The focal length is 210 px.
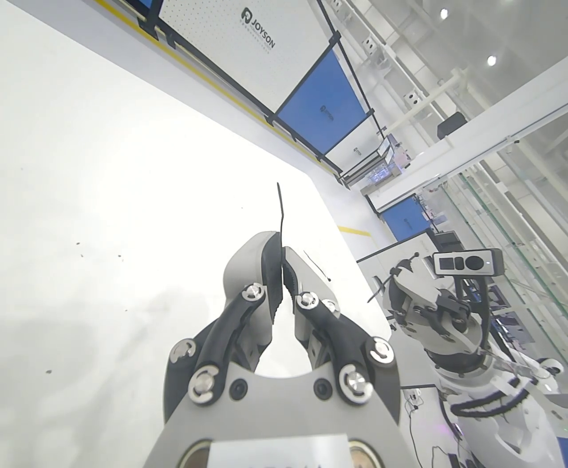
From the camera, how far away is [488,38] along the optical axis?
245.1 centimetres

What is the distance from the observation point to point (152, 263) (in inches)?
7.84

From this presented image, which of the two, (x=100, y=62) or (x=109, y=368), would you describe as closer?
(x=109, y=368)

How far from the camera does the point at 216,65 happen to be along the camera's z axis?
1.862m

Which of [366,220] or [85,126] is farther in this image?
[366,220]

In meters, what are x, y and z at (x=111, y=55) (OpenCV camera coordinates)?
(-0.993, -1.124, 1.135)

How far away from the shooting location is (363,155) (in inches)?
147.89

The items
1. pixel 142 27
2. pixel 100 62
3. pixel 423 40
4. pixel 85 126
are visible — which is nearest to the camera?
pixel 85 126

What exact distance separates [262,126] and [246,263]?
2.704m

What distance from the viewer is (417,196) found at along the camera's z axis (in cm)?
370.3

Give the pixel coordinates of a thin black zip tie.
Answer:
[282, 214]

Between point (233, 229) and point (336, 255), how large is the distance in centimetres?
34.1

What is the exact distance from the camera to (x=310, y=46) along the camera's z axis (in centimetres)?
190.6

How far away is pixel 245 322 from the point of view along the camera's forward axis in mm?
82

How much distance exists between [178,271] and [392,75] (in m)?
5.085

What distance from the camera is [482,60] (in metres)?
2.710

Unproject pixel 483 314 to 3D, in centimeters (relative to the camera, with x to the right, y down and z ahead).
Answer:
(24.6, 8.2, 23.7)

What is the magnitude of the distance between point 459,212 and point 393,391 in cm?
500.4
